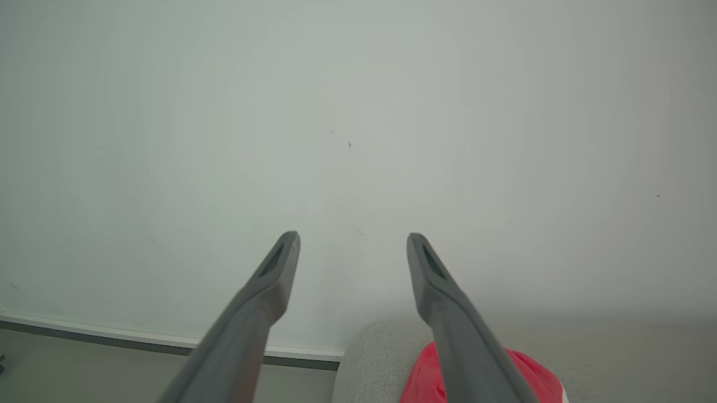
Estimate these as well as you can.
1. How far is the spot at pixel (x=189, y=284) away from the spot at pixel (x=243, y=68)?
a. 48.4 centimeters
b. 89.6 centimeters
a. 48.4 centimeters
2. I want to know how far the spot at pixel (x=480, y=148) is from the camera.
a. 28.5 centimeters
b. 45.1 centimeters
b. 45.1 centimeters
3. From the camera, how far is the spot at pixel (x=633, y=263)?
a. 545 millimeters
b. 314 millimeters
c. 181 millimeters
a. 545 millimeters
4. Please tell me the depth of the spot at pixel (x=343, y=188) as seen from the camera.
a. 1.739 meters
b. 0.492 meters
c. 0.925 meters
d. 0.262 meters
b. 0.492 meters
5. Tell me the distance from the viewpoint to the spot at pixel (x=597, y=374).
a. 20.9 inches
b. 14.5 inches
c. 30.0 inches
b. 14.5 inches
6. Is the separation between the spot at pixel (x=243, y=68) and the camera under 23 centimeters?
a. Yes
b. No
b. No
